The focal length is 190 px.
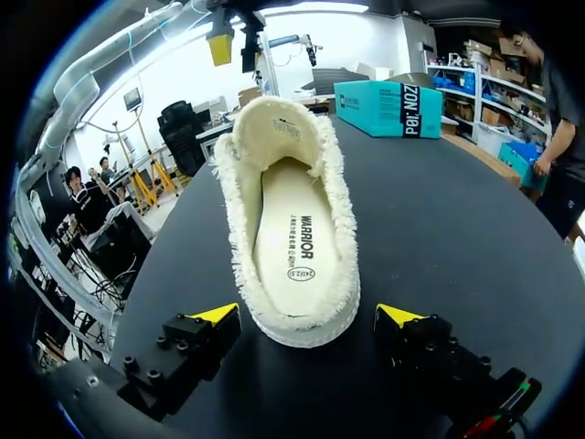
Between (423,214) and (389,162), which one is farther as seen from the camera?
(389,162)

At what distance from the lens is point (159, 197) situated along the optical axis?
8.554ft

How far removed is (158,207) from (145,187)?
0.434m

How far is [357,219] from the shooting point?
0.195m

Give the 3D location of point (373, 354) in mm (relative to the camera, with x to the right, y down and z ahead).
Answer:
(43, 77, 99)

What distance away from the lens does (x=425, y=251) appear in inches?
5.93

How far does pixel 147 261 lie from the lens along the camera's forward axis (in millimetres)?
195

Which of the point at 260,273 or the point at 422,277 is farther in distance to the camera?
the point at 422,277

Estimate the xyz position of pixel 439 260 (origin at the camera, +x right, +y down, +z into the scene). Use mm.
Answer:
(120, 24, 141)

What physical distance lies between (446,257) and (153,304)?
29.5 centimetres

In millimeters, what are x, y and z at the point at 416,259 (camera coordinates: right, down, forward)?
(97, 23, 147)

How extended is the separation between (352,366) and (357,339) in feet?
0.062

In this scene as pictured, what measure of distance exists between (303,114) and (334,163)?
4.5cm

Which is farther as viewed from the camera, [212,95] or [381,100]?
[212,95]

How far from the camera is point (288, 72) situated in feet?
7.528

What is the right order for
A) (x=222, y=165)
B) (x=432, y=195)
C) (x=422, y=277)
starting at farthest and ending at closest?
(x=432, y=195) > (x=422, y=277) > (x=222, y=165)

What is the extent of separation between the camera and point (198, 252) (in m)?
0.192

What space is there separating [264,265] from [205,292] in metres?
0.093

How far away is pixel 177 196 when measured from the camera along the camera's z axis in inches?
94.07

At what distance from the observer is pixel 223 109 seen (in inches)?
100.29

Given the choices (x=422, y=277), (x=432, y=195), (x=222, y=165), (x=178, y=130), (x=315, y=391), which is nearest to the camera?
(x=315, y=391)

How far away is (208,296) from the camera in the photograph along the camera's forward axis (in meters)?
0.149

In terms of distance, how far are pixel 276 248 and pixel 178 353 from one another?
7.7 centimetres
